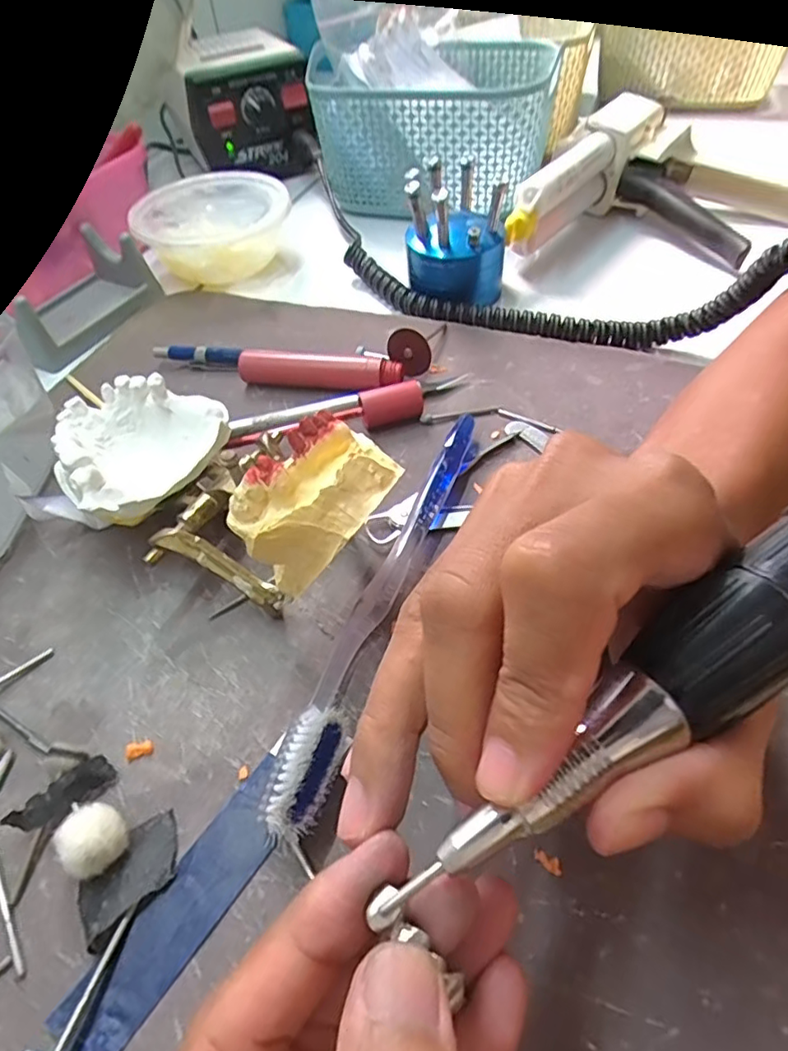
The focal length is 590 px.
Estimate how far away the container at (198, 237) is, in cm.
40.9
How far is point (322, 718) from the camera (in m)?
0.212
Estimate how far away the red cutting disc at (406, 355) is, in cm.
31.1
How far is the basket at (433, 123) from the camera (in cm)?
44.0
